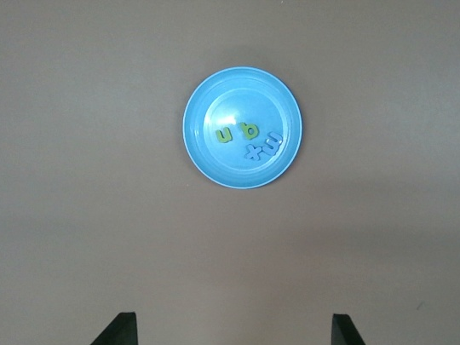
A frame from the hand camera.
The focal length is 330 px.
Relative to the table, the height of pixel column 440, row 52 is 0.000 m.
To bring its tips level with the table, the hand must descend 0.442 m.
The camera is 0.590 m above the table.
